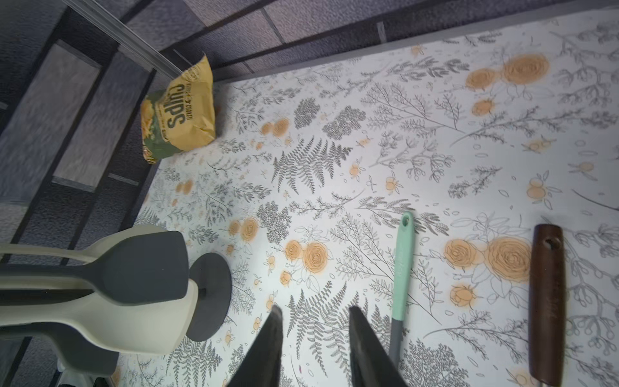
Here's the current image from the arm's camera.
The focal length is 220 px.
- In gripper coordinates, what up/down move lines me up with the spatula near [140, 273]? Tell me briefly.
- Move the gripper 4.2 inches down.
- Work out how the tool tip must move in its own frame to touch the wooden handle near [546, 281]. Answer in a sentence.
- Move 7.7 inches to the right, 2.1 inches down and 2.8 inches forward.
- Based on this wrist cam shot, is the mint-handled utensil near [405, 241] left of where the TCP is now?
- Nope
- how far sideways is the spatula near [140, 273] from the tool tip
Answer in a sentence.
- The sideways correction needed to align the end effector with the spatula near [140, 273] is 8.2 inches to the left.
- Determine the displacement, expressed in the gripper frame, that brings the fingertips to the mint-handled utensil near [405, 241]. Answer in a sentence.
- You'd move 4.2 inches to the right, 2.8 inches down and 5.6 inches forward.
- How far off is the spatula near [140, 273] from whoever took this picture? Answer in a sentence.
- The distance from the camera to the spatula near [140, 273] comes out to 10.3 inches.
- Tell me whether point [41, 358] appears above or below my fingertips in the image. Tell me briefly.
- Point [41, 358] appears below the fingertips in the image.
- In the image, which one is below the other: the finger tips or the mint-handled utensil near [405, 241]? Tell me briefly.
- The finger tips appear below the mint-handled utensil near [405, 241] in the image.
